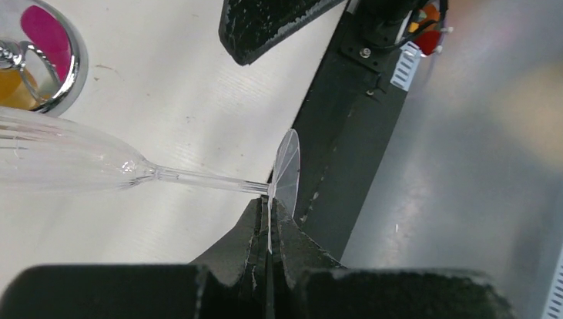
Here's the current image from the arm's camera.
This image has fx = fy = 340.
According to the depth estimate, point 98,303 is three centimetres from the camera.
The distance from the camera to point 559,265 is fifty-two centimetres.
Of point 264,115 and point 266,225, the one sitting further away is point 264,115.
